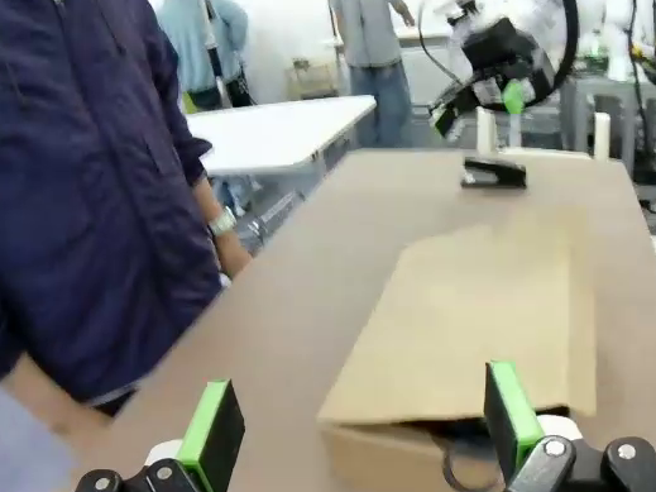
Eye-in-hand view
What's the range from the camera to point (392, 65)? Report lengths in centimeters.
roughly 269.5cm
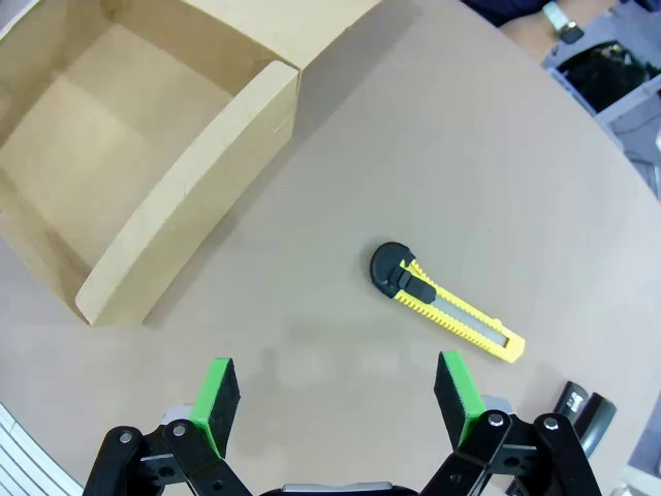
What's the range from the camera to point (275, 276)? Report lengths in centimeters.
roughly 26.2cm
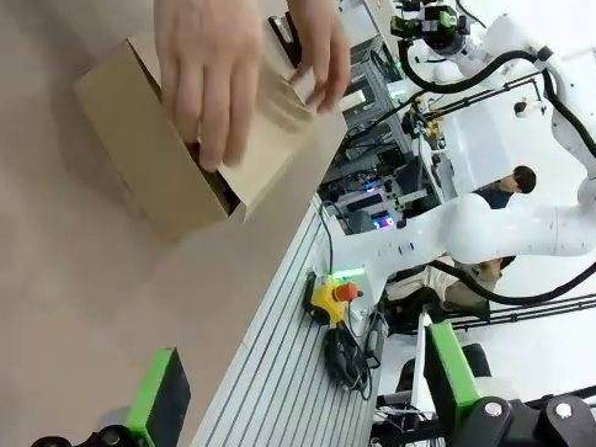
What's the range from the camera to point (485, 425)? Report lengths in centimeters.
roughly 8.8cm
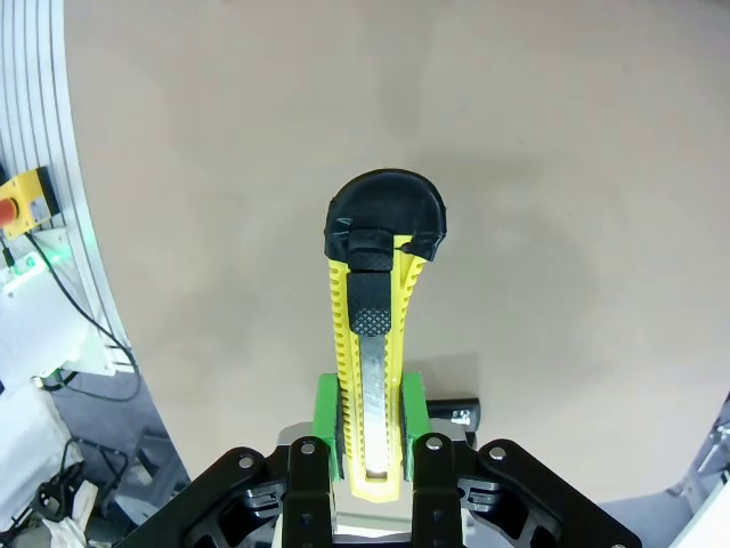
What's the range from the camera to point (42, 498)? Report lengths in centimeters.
roughly 148.9cm
